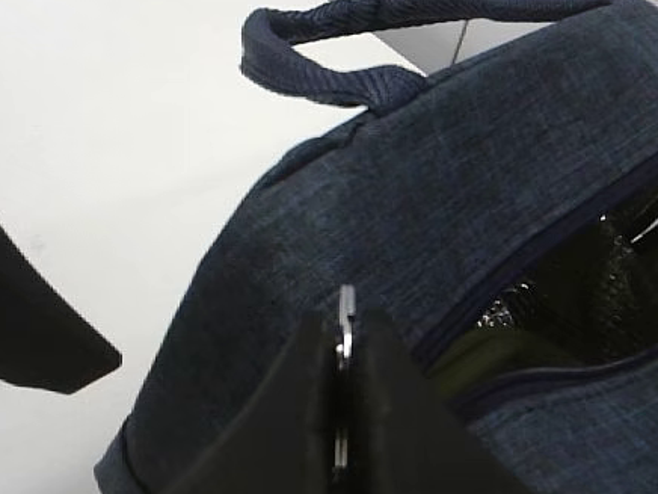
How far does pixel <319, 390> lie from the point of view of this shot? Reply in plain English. The depth is 9.3 cm.
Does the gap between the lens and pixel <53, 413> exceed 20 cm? Yes
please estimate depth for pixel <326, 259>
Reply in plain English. The depth is 16.0 cm.
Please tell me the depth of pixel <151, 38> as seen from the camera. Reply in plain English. Maybe 54.4 cm.
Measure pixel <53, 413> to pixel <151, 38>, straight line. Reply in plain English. My estimate is 31.1 cm.
